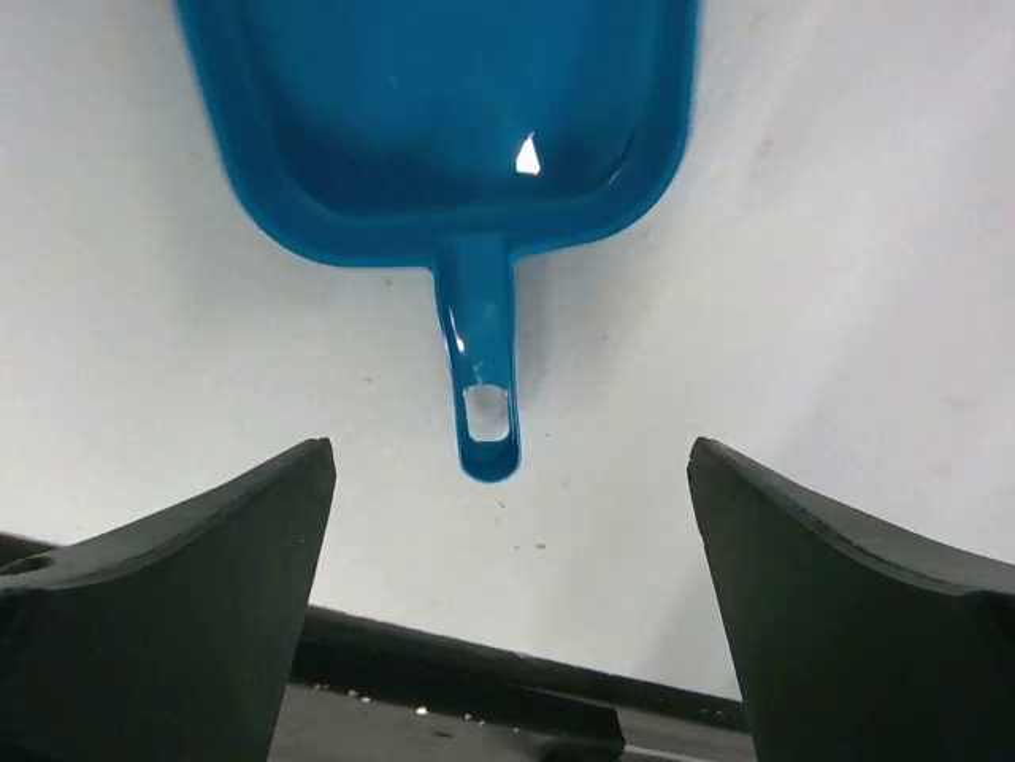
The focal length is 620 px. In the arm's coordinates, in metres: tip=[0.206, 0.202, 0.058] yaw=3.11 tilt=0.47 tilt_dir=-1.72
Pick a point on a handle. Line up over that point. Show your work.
Handle: at (473, 273)
Where the gripper would land: (497, 392)
Error right in the picture ≈ -0.006 m
Error up in the picture ≈ 0.035 m
Picture right, in the arm's axes = (cos(yaw), sin(yaw)) = (cos(3.11), sin(3.11)) = (-1.000, 0.032)
Picture up, in the arm's axes = (-sin(yaw), cos(yaw)) = (-0.032, -1.000)
Move = error right · picture right + error up · picture up = -0.006 · (-1.000, 0.032) + 0.035 · (-0.032, -1.000) = (0.005, -0.035) m
Goal = tip + move = (0.206, 0.202) + (0.005, -0.035) = (0.211, 0.167) m
Length of the move = √(0.005² + (-0.035)²) = 0.035 m
Lined up before moving (within 0.02 m)? 0.035 ≥ 0.02, so no
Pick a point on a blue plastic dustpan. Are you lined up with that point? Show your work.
Blue plastic dustpan: at (455, 138)
Where the gripper would land: (497, 392)
Error right in the picture ≈ -0.009 m
Error up in the picture ≈ 0.067 m
Picture right, in the arm's axes = (cos(yaw), sin(yaw)) = (cos(3.11), sin(3.11)) = (-1.000, 0.032)
Picture up, in the arm's axes = (-sin(yaw), cos(yaw)) = (-0.032, -1.000)
Move = error right · picture right + error up · picture up = -0.009 · (-1.000, 0.032) + 0.067 · (-0.032, -1.000) = (0.007, -0.067) m
Goal = tip + move = (0.206, 0.202) + (0.007, -0.067) = (0.213, 0.135) m
Length of the move = √(0.007² + (-0.067)²) = 0.067 m
Lined up (within 0.02 m)? 0.067 ≥ 0.02, so no
